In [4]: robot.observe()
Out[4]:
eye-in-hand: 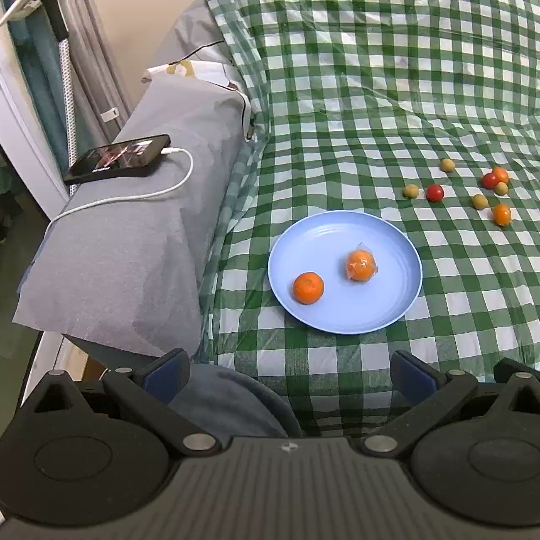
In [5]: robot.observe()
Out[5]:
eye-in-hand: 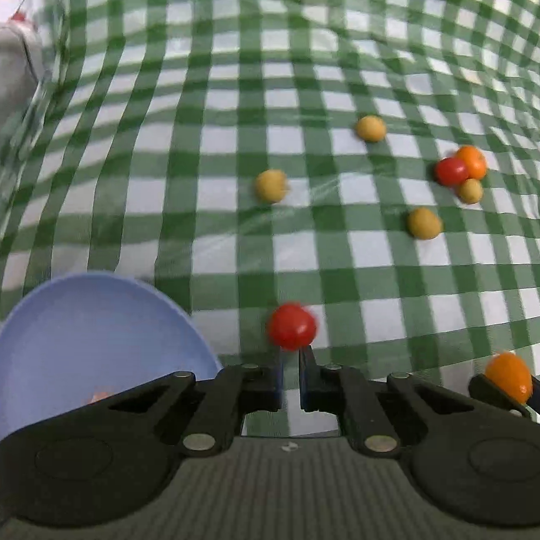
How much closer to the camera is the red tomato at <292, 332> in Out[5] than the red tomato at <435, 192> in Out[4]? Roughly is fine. 29 cm
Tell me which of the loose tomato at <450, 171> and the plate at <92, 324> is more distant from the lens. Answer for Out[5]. The loose tomato
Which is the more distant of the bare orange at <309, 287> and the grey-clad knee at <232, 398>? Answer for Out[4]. The bare orange
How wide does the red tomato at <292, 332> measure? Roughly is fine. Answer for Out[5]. Approx. 3 cm
